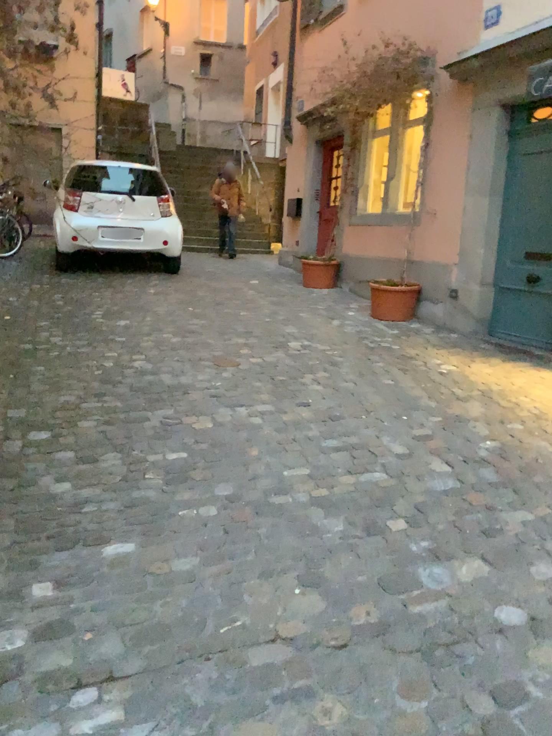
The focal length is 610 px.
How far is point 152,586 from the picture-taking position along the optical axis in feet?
6.44

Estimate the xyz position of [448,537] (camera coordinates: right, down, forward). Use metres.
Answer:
(0.66, 0.68, 2.31)

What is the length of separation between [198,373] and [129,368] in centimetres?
48

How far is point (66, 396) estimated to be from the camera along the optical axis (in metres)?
3.59

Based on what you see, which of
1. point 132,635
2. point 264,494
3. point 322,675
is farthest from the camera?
point 264,494

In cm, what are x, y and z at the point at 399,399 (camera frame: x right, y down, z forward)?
(78, 25, 380)

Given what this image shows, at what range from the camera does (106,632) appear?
1.75 m

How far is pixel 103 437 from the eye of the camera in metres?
3.08

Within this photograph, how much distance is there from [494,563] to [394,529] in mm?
381

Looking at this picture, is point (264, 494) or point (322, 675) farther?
point (264, 494)

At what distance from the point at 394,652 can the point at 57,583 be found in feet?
3.52

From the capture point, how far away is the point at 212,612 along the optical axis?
1850 mm

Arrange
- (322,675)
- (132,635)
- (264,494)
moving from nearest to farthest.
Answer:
(322,675) → (132,635) → (264,494)

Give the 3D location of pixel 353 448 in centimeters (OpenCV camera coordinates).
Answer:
(40, 45, 308)

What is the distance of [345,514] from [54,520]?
44.7 inches

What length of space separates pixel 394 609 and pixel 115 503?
1.19 m

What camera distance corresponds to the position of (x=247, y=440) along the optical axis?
10.3ft

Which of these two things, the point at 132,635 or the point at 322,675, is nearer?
the point at 322,675

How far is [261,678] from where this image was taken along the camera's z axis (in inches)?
63.0

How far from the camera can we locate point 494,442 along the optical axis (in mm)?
3201

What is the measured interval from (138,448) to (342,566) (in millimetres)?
1279

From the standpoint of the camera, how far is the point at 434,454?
3.04 m
